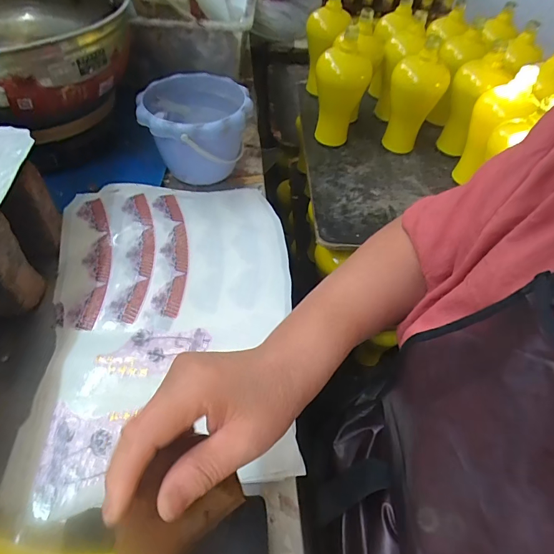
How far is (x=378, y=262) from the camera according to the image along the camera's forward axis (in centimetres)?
33.4

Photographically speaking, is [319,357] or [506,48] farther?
[506,48]

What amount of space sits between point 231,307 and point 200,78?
0.358 meters

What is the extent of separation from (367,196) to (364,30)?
320 mm

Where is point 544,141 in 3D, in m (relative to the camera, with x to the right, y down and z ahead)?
(0.154, -0.078, 0.219)

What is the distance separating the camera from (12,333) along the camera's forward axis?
411mm

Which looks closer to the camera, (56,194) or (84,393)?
(84,393)

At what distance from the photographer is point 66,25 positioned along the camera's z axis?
593 millimetres

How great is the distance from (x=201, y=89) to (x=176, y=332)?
0.380 m

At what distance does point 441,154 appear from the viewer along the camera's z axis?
84.9 centimetres

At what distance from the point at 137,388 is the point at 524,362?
32.2 centimetres

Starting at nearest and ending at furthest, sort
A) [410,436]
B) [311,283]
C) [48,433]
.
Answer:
[410,436] < [48,433] < [311,283]

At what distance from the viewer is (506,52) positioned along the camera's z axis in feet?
2.422

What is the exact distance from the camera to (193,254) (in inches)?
19.45

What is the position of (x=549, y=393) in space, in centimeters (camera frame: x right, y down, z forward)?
(12.8, 5.5, 18.0)

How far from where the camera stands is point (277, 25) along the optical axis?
2.046m

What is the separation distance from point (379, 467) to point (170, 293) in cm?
28.9

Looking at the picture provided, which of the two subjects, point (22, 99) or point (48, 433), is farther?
point (22, 99)

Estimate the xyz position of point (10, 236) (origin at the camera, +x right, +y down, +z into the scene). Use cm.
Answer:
(-26.5, -4.1, 37.9)

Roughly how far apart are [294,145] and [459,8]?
580 millimetres

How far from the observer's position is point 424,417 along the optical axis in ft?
0.772

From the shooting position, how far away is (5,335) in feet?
1.338

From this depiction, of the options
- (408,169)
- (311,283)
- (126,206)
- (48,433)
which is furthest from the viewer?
(311,283)
